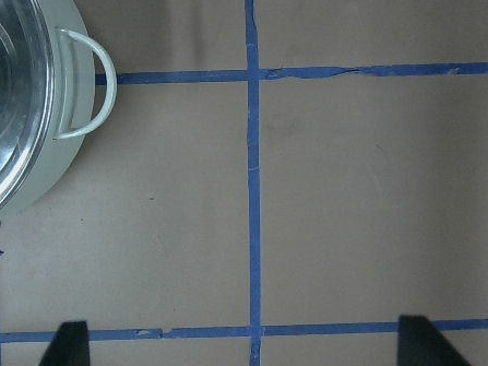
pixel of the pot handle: (110, 85)
